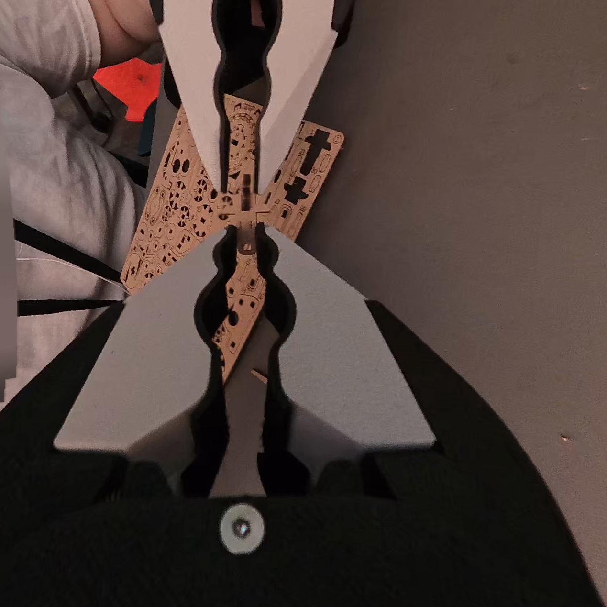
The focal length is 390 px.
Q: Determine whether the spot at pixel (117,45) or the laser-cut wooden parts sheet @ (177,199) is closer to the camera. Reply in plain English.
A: The laser-cut wooden parts sheet @ (177,199), by the look of it.
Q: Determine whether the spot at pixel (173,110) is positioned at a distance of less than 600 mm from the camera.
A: Yes.
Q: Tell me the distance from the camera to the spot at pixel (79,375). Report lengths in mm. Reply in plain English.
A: Roughly 72 mm from the viewpoint.
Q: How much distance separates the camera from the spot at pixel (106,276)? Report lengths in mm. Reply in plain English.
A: Close to 338 mm.
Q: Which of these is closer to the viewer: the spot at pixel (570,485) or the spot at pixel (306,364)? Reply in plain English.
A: The nearer one is the spot at pixel (306,364).
